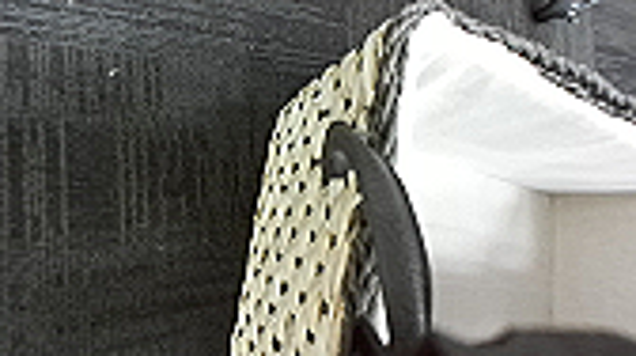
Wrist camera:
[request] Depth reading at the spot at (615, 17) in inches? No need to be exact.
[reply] 30 inches
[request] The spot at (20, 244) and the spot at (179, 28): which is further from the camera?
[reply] The spot at (179, 28)
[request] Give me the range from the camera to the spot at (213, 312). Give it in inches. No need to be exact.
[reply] 13 inches
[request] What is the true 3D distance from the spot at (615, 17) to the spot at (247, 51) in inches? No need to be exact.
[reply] 35 inches
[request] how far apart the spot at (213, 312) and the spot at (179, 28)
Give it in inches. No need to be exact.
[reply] 11 inches
